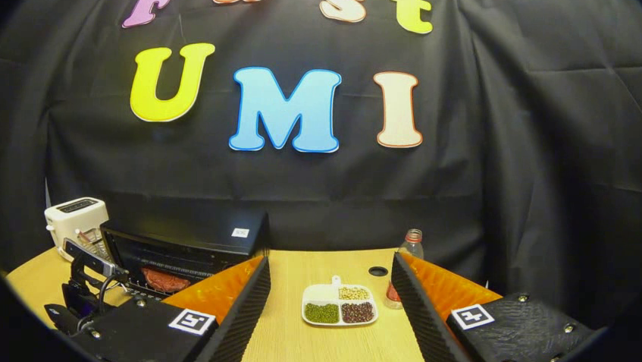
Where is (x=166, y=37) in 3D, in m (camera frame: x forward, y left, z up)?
(0.603, 0.574, 0.568)

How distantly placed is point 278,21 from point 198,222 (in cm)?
75.3

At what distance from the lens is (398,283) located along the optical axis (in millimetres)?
136

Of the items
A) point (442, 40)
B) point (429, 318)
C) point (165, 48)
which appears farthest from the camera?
point (442, 40)

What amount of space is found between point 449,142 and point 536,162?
0.340 m

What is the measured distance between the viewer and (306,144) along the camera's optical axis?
71.4 cm

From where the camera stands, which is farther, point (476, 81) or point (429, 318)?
point (476, 81)

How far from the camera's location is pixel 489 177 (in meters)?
0.731

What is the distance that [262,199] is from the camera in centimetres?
71.7

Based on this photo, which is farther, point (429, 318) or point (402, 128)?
point (402, 128)

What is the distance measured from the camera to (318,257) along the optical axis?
67.1 centimetres

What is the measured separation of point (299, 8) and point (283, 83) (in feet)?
1.182

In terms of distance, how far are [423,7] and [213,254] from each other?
1.224 m

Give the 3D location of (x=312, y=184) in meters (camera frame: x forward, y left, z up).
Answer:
(0.727, 0.025, -0.011)

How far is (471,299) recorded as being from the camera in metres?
0.085

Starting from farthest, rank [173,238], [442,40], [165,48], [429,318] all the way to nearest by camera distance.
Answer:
[442,40] > [165,48] > [173,238] > [429,318]

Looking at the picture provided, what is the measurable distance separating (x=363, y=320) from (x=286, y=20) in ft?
3.225

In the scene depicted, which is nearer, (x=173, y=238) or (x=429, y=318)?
(x=429, y=318)

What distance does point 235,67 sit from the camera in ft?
2.175

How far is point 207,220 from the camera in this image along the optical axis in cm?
46.9

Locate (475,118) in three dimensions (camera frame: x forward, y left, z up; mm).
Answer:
(755, -582, 254)

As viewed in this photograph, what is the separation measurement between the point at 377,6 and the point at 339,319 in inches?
44.49

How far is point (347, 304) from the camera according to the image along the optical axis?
43.6 centimetres
